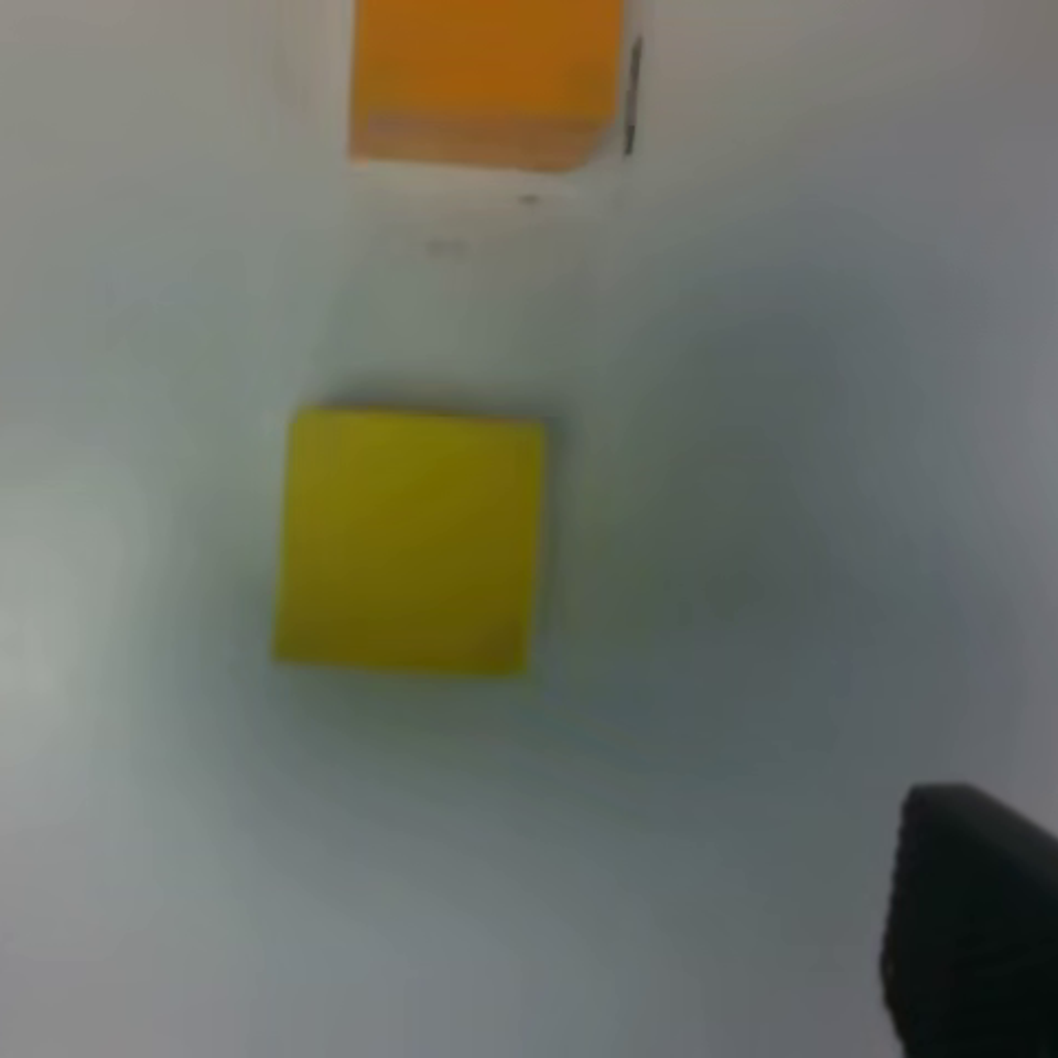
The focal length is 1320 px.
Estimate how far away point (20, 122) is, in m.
0.232
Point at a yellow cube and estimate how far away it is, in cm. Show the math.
Pixel: (413, 541)
Edges: (281, 530), (542, 551)
Size in pixels = √((542 - 281)² + (551 - 530)²) = 262 px
Physical size ≈ 4.0 cm
Distance from the camera = focal length · physical size / size in pixels = 1320 · 4.0 / 262 = 20.2 cm
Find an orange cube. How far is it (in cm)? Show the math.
Pixel: (490, 76)
Edges: (351, 85), (620, 85)
Size in pixels = 620 - 351 = 269 px
Physical size ≈ 3.9 cm
Distance from the camera = focal length · physical size / size in pixels = 1320 · 3.9 / 269 = 19.1 cm
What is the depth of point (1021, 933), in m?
0.097
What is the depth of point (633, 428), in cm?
23.7
